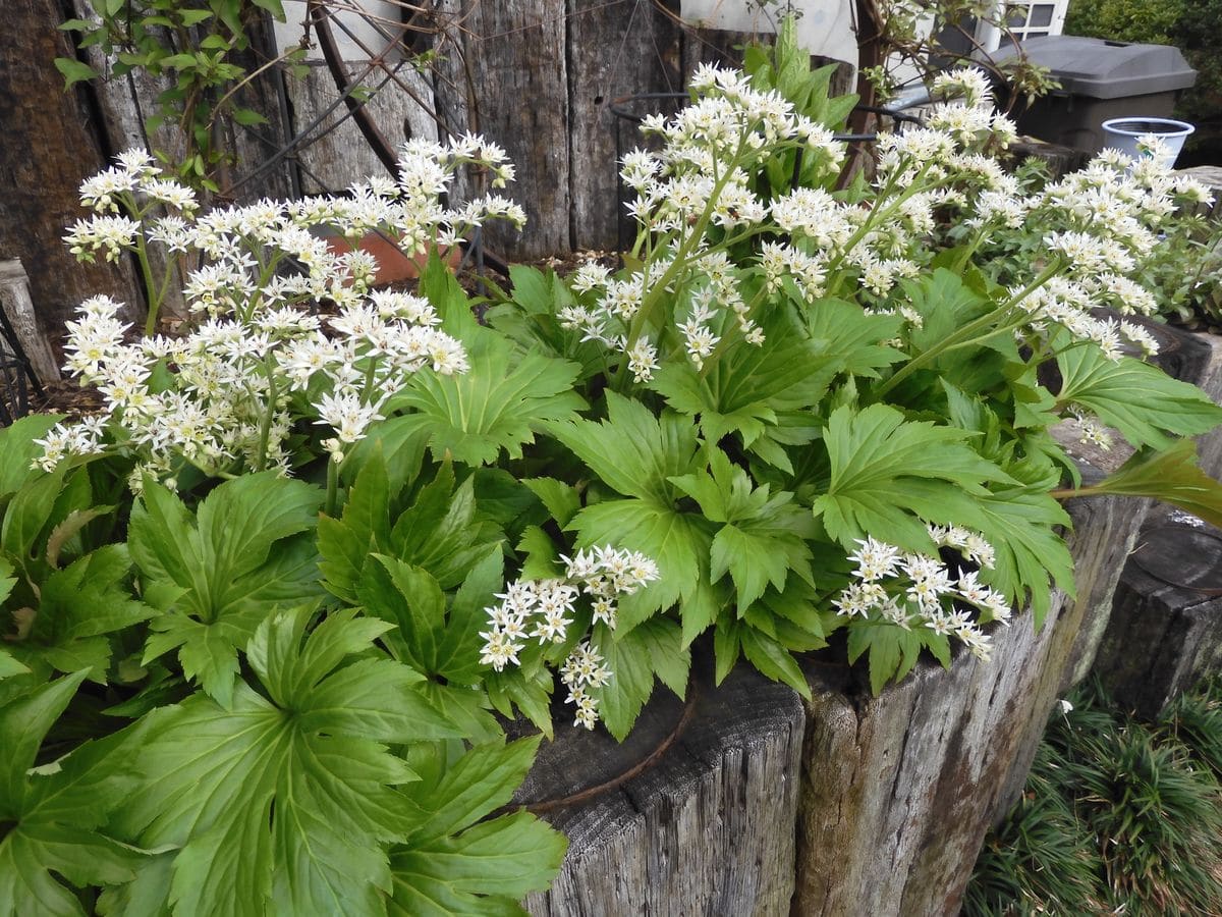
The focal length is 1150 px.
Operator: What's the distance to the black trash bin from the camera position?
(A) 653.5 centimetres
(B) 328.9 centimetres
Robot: B
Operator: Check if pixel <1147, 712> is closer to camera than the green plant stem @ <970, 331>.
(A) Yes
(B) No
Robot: B
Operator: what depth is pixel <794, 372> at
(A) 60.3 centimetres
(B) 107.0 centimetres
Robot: B
